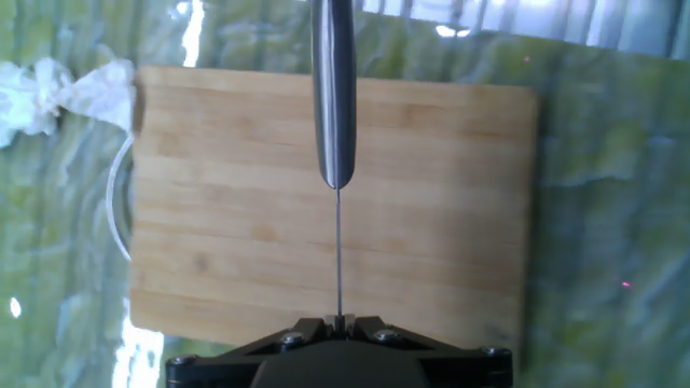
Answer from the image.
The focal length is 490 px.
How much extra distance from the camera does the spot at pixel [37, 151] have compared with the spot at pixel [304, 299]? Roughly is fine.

roughly 100 mm

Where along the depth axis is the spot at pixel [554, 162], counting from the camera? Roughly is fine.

roughly 367 mm

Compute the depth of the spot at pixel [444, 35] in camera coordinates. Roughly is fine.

roughly 384 mm

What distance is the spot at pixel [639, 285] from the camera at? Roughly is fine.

roughly 356 mm

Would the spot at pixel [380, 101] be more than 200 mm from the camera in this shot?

yes

